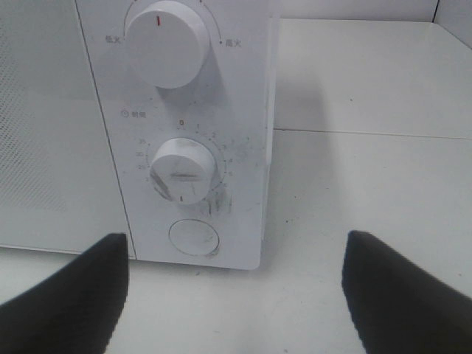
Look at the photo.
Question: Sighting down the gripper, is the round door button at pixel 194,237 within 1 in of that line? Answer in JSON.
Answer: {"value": false}

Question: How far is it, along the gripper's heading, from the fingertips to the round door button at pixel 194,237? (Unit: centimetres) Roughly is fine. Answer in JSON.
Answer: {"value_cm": 12}

